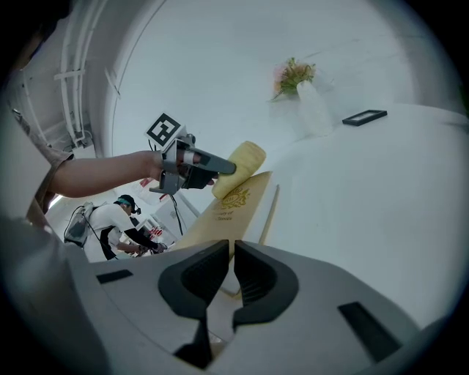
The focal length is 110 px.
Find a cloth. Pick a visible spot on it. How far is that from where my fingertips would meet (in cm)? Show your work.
Where the fingertips would meet: at (227, 237), depth ≈ 10.7 cm
Cloth: at (242, 160), depth ≈ 23.6 cm
Ahead = object depth - fingertip depth = 23.6 - 10.7 = 12.9 cm
Right of the fingertips ≈ 2.5 cm
Down from the fingertips ≈ -10.7 cm
Straight-line distance = √(ahead² + right² + down²) = √(12.9² + 2.5² + (-10.7)²) = 16.9 cm
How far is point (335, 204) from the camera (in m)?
0.127
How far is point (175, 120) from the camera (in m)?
0.172
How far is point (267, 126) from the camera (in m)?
0.478
